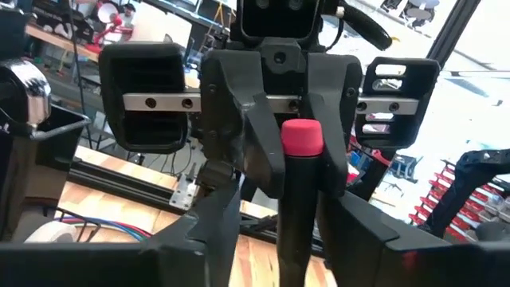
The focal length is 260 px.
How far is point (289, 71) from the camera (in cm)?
15.3
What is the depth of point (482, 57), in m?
3.55
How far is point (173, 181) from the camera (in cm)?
75.9
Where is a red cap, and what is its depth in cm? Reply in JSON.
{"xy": [301, 137], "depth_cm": 8.4}
